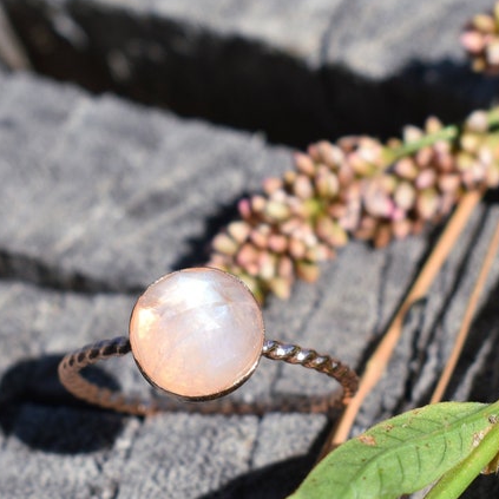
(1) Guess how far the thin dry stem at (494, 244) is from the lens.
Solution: 0.117 metres
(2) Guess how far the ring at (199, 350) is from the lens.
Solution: 0.102 metres
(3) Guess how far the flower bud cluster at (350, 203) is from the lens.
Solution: 0.117 metres
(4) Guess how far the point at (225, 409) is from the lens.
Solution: 0.117 metres
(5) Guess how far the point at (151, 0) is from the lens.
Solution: 0.147 metres
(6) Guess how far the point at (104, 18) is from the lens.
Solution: 0.151 metres
